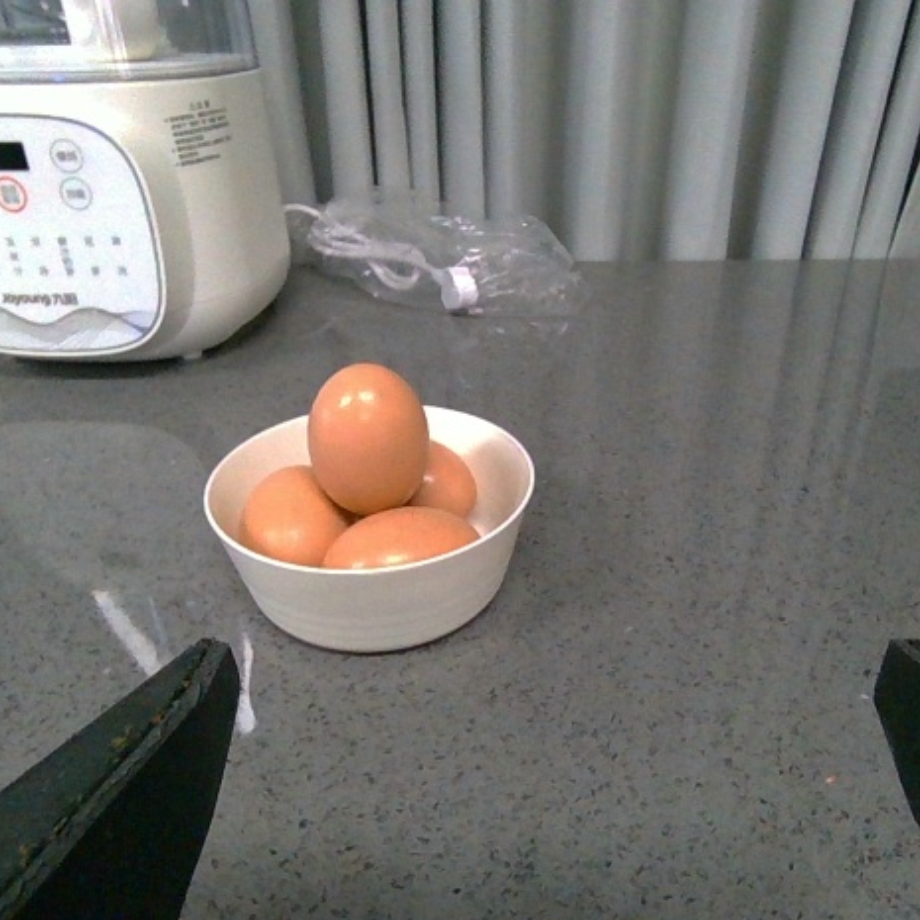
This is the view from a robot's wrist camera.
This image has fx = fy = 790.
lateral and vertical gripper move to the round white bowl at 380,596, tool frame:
4 cm to the left; 9 cm down
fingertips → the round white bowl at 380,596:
15 cm
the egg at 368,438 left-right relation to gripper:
Left
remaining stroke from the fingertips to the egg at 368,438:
16 cm
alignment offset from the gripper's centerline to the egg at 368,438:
5 cm to the left; 5 cm down
